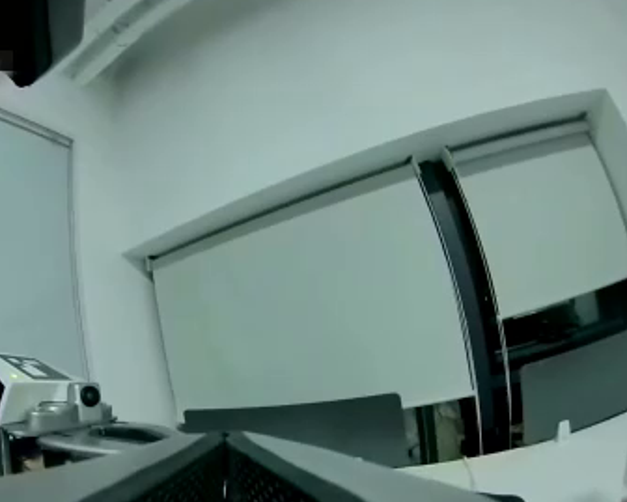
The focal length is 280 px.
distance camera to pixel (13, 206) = 68.3 centimetres.
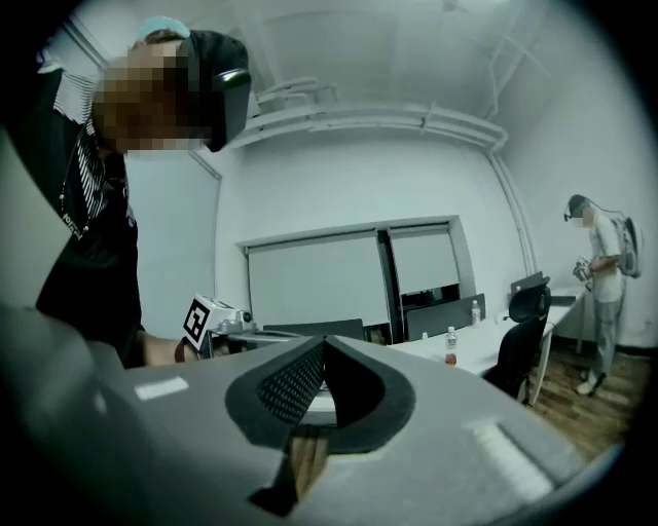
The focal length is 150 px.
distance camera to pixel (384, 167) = 133.8 centimetres.
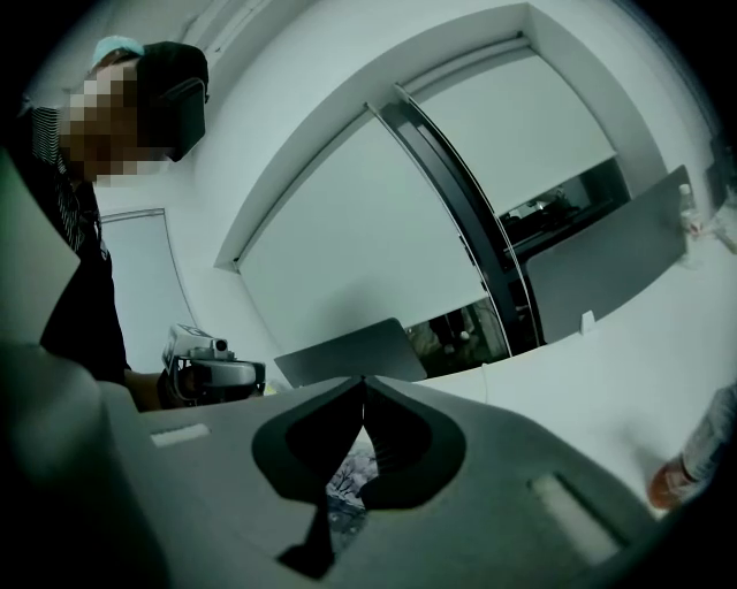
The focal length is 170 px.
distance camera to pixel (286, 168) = 63.2 centimetres.
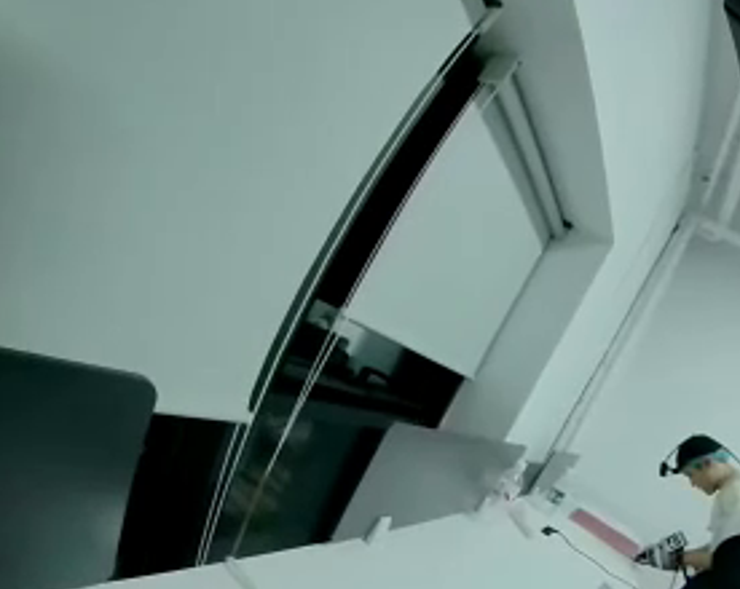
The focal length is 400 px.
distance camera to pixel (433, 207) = 88.6 centimetres.
